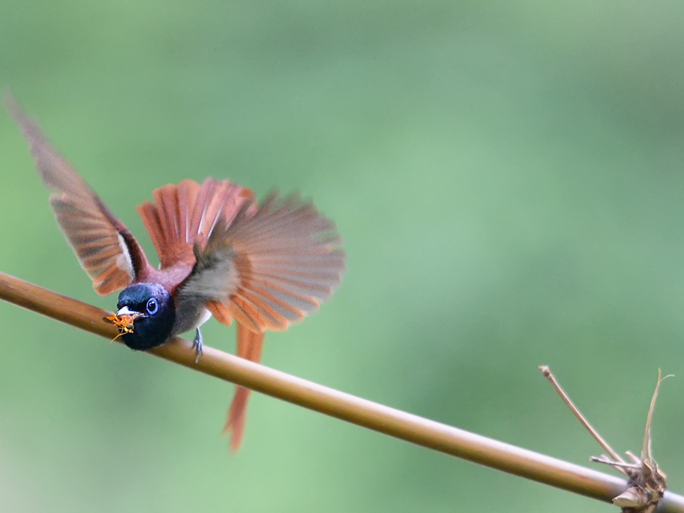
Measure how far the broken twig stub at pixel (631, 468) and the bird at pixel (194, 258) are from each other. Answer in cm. 17.8 centimetres
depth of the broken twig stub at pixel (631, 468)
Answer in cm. 47.5 centimetres
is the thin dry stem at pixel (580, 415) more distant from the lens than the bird nope
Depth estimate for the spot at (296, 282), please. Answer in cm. 53.3 centimetres
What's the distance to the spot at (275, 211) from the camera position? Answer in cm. 50.0 centimetres
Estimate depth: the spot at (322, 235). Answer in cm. 50.9 centimetres
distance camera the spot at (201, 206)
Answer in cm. 58.2 centimetres
